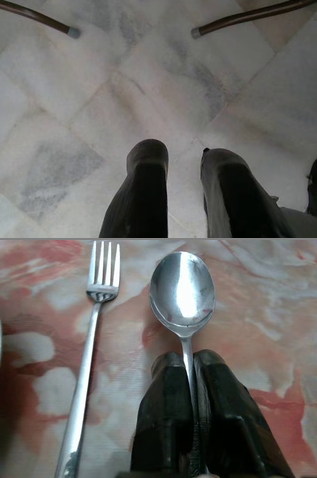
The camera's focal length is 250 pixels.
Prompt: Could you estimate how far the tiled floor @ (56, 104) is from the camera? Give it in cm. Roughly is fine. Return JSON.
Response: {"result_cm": 68}

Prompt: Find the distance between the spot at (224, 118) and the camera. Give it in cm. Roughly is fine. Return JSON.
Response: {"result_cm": 64}

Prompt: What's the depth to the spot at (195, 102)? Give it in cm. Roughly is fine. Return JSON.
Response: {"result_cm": 65}

